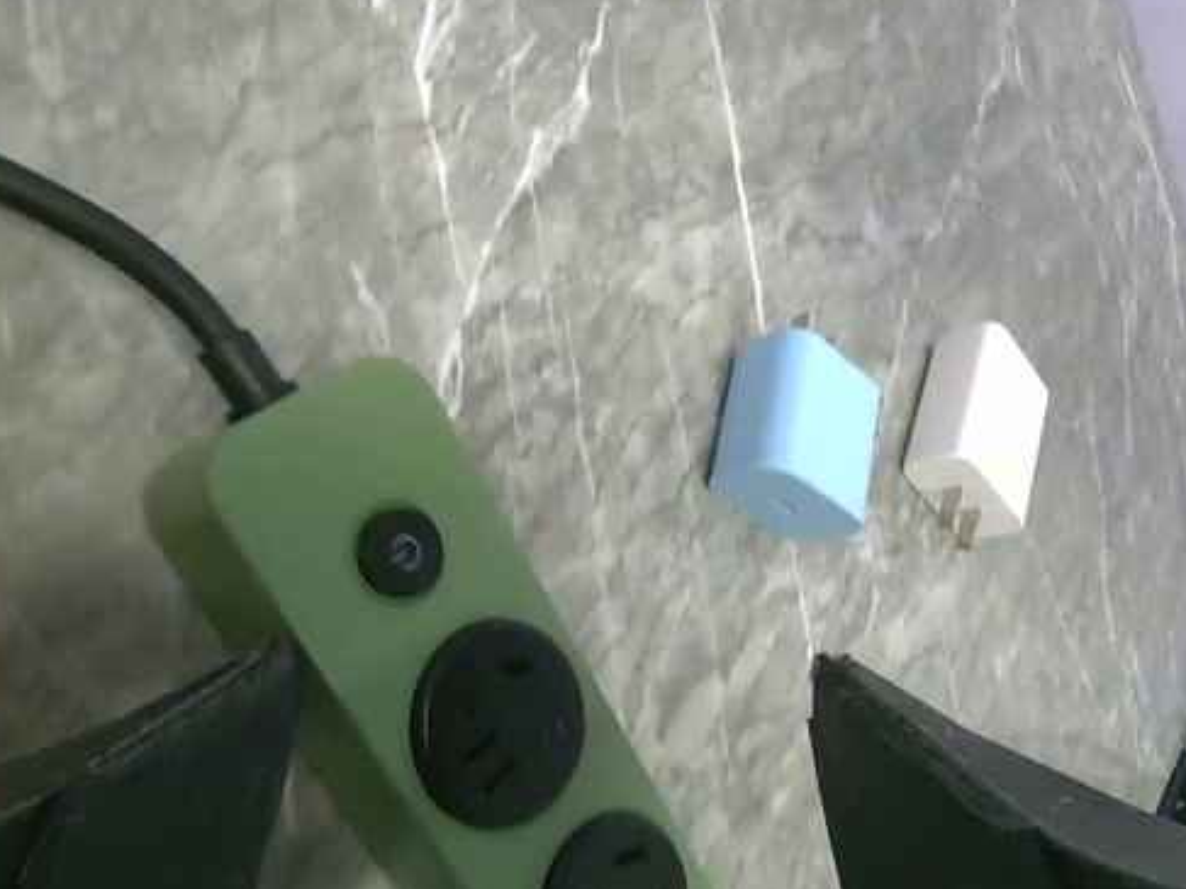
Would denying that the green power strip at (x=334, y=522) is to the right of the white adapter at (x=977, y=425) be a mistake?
No

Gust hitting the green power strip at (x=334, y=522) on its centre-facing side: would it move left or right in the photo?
Left

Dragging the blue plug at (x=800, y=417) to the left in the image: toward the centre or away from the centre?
Toward the centre

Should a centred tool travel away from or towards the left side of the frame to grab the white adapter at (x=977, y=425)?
Away from

